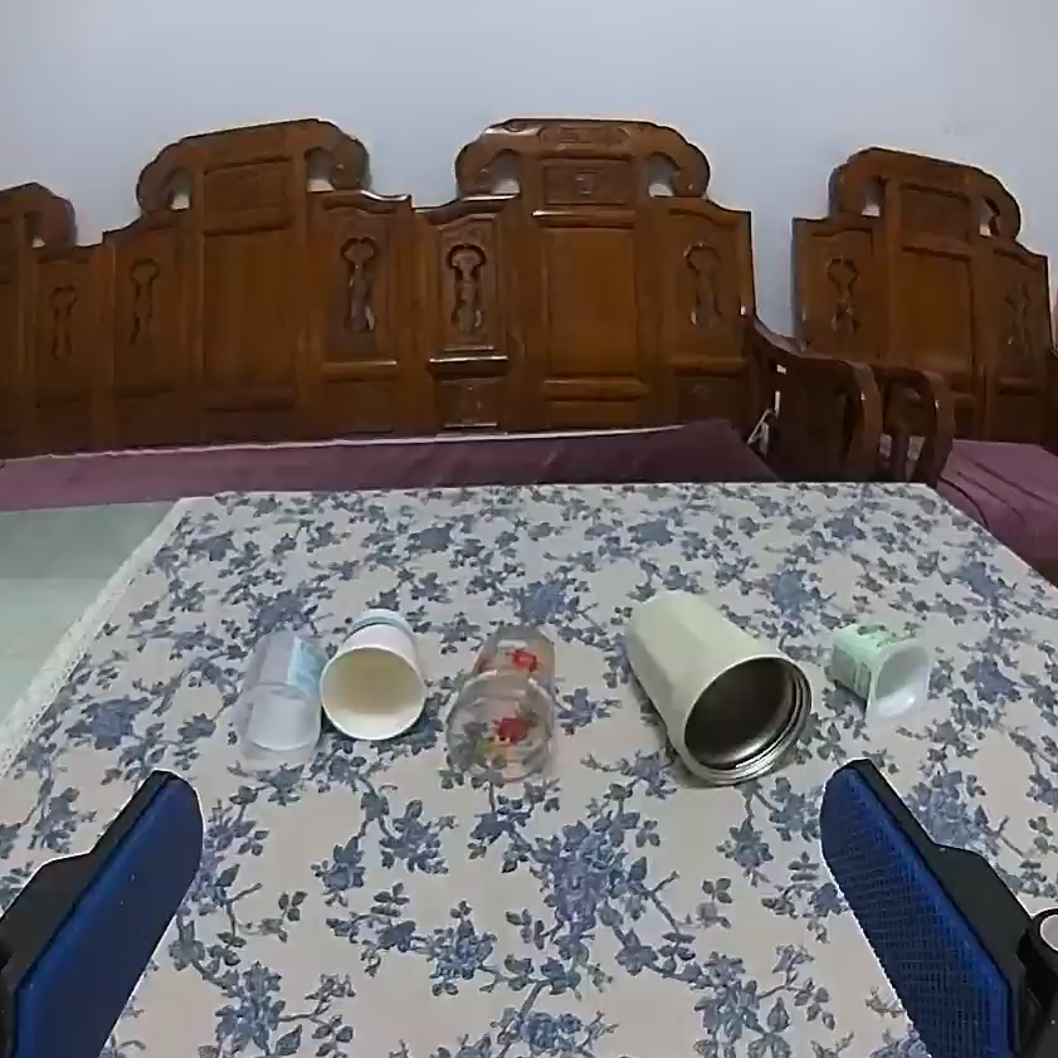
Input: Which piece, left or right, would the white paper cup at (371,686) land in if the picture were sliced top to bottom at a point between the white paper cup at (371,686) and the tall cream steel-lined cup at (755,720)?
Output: left
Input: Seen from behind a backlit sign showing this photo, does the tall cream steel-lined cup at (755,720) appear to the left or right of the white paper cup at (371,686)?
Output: left
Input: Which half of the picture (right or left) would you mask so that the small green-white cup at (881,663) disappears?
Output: right
